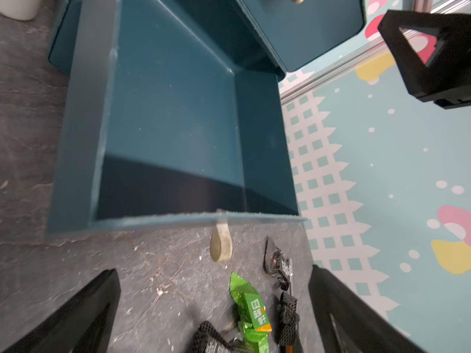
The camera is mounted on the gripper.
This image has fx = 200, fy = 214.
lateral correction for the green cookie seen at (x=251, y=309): Right.
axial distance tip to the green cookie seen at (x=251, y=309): 8.8 centimeters.
